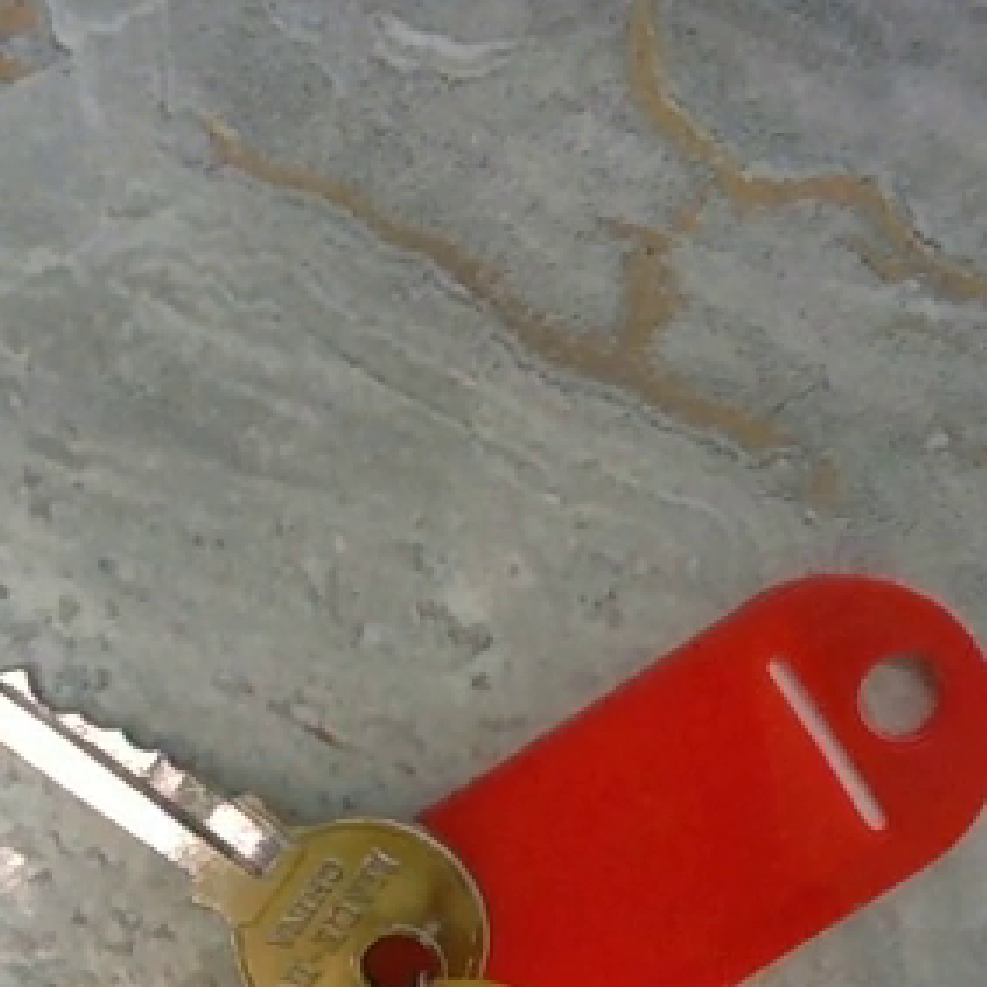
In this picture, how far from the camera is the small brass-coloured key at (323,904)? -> 96 mm
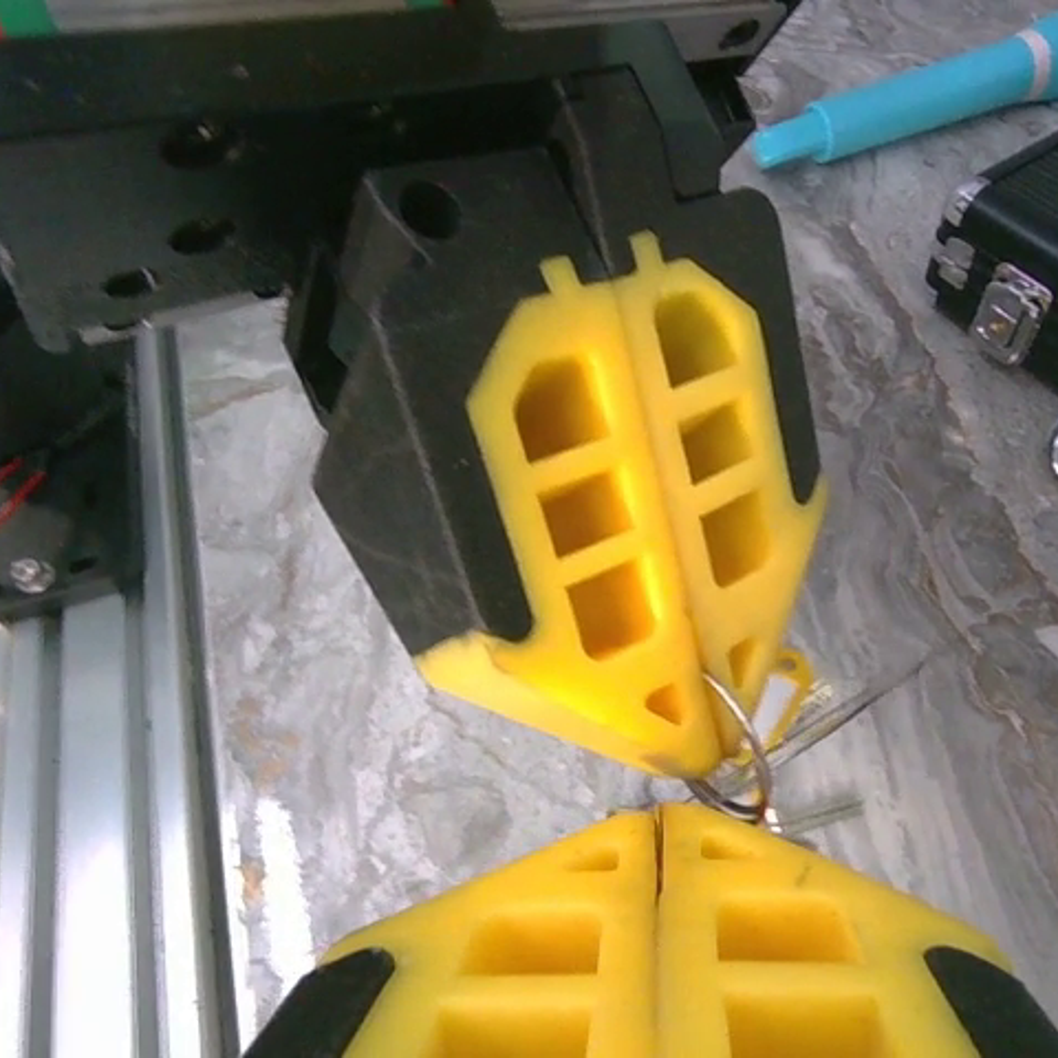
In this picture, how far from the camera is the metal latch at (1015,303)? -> 349 mm
